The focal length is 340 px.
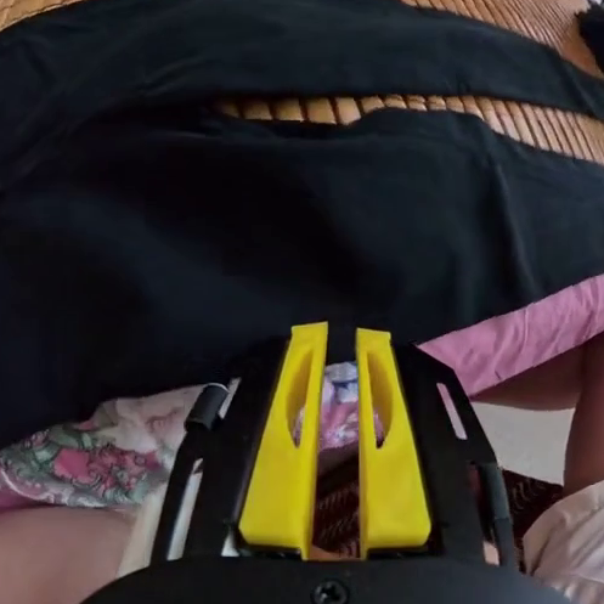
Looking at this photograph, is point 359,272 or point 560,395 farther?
point 560,395

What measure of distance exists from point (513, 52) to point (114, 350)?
0.560 meters

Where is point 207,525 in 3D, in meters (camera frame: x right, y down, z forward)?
(-0.020, 0.044, 0.059)

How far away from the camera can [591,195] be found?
0.325 m

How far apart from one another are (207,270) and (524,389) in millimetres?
625

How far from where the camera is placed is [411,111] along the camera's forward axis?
0.892ft

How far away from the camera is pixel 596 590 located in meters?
0.145

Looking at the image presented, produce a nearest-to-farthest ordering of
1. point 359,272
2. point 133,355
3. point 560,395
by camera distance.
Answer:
1. point 133,355
2. point 359,272
3. point 560,395

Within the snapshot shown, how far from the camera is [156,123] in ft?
0.726

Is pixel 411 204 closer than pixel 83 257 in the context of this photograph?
No

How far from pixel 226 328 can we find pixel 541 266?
0.969 ft

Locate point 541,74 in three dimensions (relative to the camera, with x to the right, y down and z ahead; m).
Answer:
(0.331, -0.339, 0.353)

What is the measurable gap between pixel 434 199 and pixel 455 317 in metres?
0.098

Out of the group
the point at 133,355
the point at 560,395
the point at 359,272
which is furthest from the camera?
the point at 560,395

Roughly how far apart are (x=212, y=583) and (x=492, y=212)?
321mm

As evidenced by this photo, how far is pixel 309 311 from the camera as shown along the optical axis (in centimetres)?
22.5

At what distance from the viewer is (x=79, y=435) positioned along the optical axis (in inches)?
7.78

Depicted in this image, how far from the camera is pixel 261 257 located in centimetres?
22.3

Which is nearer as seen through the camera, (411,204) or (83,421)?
(83,421)

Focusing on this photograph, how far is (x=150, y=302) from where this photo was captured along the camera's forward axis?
0.198 meters

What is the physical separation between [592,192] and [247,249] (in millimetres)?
433

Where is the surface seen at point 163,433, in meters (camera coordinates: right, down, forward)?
(-0.095, 0.086, 0.211)

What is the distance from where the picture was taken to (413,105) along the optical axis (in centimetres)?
29.8
